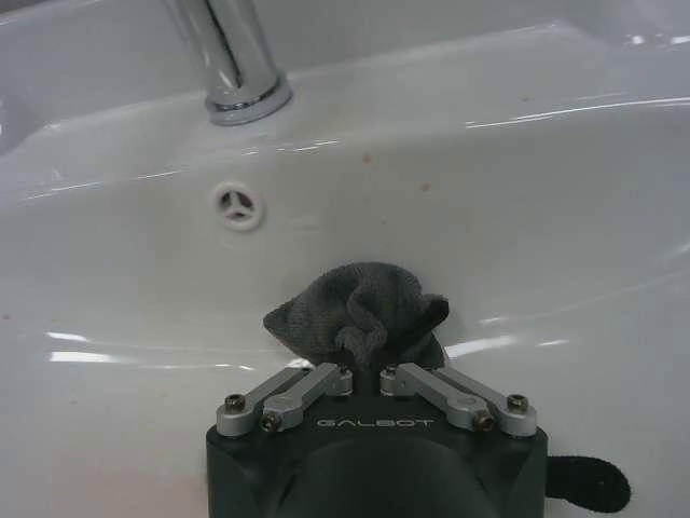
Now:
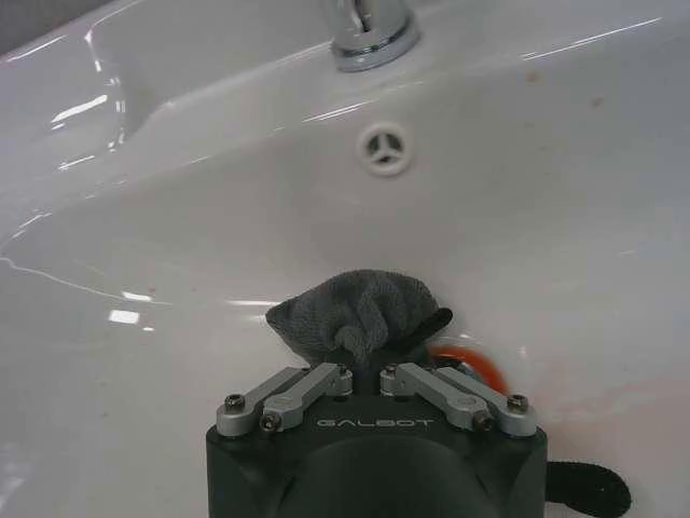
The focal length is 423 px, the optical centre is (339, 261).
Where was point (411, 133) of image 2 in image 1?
[260, 193]
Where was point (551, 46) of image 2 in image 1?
[389, 131]
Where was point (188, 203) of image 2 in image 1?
[44, 234]
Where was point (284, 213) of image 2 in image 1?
[142, 255]
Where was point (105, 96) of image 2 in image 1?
out of view
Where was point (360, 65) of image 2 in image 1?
[230, 120]
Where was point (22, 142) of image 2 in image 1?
out of view
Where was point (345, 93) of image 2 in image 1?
[208, 145]
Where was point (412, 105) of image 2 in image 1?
[262, 168]
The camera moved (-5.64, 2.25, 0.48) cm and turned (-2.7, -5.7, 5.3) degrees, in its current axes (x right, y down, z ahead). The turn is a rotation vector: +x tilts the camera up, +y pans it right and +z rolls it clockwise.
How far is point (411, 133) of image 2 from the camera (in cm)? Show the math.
Match in image 1: (260, 193)
Lens distortion: small
Corrected for the turn = (260, 193) rotated by (2.7, 5.7, -5.3) degrees = (296, 179)
Shift in x = 296 - 411 = -115 px
Pixels from centre = 296 - 339 = -43 px
Depth = (focal length * move right - pixels from centre * move ahead) / shift = (423 * (-5.64) - (-43) * 0.48) / (-115) = (-2385.72 - (-20.64)) / (-115) = -2365.08 / (-115) = 20.6 cm
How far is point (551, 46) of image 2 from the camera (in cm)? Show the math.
Match in image 1: (389, 131)
Lens distortion: small
Corrected for the turn = (389, 131) rotated by (2.7, 5.7, -5.3) degrees = (420, 100)
Shift in x = 420 - 551 = -131 px
Pixels from centre = 420 - 339 = 81 px
Depth = (focal length * move right - pixels from centre * move ahead) / shift = (423 * (-5.64) - 81 * 0.48) / (-131) = (-2385.72 - 38.88) / (-131) = -2424.6 / (-131) = 18.5 cm
